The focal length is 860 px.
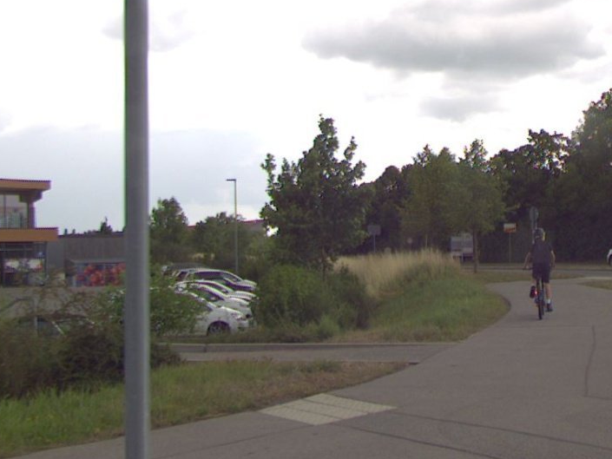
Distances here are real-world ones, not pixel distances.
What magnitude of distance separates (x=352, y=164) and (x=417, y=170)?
22848 millimetres

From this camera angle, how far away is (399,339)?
12671 mm

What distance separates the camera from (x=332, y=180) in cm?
2398

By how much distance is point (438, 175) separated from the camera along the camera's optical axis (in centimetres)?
4502

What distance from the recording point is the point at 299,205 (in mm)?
24687

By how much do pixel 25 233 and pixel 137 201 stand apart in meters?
68.1

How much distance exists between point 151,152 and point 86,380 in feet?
29.3

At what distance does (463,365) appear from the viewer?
954 cm

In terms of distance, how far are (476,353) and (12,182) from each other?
213 ft

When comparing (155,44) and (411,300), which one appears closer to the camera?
(155,44)

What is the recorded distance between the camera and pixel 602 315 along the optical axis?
14.5 meters

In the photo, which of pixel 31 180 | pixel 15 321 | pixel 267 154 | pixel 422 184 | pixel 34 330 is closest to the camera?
pixel 34 330

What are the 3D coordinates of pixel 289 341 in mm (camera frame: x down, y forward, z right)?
(1619, 13128, -216)

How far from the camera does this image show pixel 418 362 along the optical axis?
10.1m

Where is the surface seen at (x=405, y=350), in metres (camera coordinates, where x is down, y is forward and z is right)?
(1.54, 11.39, 1.35)

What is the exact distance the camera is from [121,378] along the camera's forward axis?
427 inches

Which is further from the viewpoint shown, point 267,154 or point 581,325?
point 267,154

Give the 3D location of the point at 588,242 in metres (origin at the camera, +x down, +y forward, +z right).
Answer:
(0.90, 60.54, 20.50)

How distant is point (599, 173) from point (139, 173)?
63.7m

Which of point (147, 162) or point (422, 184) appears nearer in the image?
point (147, 162)

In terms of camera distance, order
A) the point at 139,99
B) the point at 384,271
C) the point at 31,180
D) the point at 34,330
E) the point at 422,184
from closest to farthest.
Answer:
1. the point at 139,99
2. the point at 34,330
3. the point at 384,271
4. the point at 422,184
5. the point at 31,180

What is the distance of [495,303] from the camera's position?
18483 millimetres

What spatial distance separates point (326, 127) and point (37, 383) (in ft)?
50.5
